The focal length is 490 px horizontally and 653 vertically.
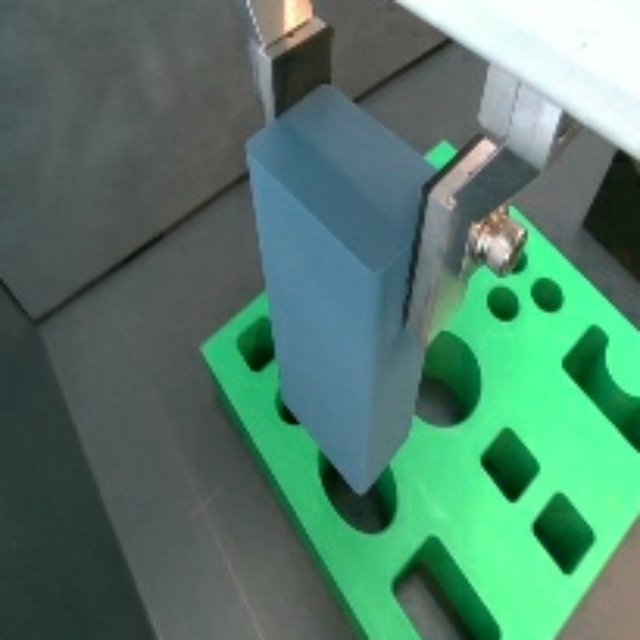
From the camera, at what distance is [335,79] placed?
46.9 cm

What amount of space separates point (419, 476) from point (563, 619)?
9.1 cm

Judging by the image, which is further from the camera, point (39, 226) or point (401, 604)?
point (39, 226)

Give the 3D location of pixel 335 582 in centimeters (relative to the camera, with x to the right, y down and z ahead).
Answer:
(0.9, 10.6, 26.0)

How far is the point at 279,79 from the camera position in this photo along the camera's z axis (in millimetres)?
142

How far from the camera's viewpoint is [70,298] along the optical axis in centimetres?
40.1

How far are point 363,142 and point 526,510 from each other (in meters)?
0.205

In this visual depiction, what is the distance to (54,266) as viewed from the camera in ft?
1.282

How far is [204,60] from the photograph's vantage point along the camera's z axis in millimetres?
418

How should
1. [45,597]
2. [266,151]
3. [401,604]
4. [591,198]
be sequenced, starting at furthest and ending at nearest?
[591,198] → [401,604] → [45,597] → [266,151]

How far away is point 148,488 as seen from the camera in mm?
335

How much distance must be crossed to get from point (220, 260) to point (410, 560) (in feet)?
0.787

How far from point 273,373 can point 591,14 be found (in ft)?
0.863

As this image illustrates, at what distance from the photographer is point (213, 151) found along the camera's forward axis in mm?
431

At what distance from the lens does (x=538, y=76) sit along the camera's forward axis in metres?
0.071

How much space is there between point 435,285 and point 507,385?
0.674ft

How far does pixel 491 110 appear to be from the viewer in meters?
0.102

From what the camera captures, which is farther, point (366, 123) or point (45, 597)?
point (45, 597)

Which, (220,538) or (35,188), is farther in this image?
(35,188)

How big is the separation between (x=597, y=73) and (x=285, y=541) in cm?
29.2

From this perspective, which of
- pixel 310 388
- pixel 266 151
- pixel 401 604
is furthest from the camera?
pixel 401 604

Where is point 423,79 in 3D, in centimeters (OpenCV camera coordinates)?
(10.5, -18.3, 49.9)

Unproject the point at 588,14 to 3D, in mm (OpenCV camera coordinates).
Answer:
(35, -30, 63)
